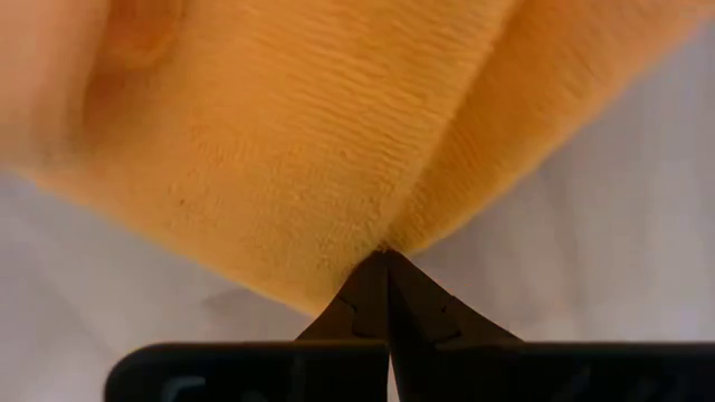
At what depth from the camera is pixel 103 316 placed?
12.5 cm

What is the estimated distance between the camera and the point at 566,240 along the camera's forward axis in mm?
106

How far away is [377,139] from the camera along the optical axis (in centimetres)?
9.6

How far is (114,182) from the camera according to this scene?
0.102 metres

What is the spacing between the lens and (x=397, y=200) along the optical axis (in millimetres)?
102

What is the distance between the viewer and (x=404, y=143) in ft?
0.317

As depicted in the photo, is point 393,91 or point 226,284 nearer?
point 393,91

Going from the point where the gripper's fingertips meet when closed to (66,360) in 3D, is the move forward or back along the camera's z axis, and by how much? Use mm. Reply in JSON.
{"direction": "forward", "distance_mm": 26}

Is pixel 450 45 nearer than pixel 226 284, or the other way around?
pixel 450 45

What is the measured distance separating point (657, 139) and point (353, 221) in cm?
8.2

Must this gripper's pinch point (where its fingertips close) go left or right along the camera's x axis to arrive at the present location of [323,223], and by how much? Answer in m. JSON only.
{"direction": "left", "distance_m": 0.020}

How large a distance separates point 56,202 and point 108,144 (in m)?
0.027

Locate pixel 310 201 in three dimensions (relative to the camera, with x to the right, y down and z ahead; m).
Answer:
(-0.013, 0.000, 0.103)

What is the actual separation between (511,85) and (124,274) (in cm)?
12.7

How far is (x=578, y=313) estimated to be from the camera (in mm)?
118

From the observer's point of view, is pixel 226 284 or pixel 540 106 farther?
pixel 226 284

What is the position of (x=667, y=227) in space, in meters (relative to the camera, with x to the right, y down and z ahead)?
(0.090, 0.007, 0.103)

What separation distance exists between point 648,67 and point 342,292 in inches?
3.46

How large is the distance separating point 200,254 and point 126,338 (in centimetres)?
5.2

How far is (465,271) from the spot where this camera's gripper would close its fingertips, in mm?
24

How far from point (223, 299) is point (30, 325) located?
0.241ft

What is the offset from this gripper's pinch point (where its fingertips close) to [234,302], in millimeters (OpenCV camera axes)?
(-51, 15, 11)

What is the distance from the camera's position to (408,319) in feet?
0.244

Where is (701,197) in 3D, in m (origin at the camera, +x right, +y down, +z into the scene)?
(0.095, -0.001, 0.099)

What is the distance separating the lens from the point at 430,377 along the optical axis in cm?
6.3
